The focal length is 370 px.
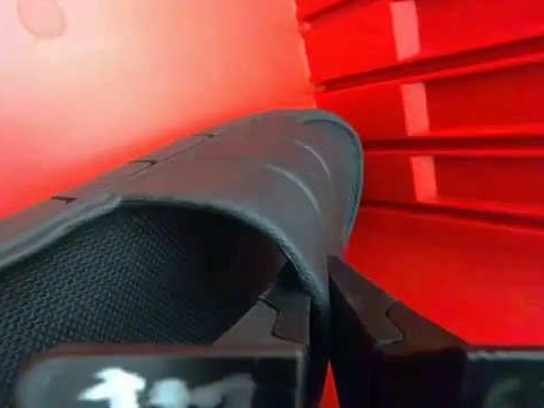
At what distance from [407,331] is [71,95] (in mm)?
126

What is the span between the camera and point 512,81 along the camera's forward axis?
12.2 centimetres

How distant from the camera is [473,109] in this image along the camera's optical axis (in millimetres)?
134

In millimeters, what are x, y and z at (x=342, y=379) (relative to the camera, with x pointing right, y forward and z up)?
(15, 79, -38)

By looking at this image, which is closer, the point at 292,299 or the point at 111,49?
the point at 292,299

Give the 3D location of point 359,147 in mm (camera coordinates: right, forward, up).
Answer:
(41, 172, 26)

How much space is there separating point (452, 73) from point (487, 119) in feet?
0.070

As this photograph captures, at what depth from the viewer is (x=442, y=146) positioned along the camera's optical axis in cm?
14.8

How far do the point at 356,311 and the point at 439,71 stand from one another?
109 millimetres

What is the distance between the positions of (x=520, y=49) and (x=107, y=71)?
0.141 meters

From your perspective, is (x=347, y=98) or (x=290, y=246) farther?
(x=347, y=98)

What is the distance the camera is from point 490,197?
0.143 metres

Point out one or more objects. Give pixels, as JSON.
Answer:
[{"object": "black slide", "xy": [196, 227]}]

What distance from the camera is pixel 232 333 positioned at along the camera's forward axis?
0.202 feet

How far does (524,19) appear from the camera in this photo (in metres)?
0.114

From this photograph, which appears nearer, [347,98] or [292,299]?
[292,299]

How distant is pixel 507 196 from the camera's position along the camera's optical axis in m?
0.138

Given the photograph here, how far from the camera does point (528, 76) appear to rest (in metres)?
0.118
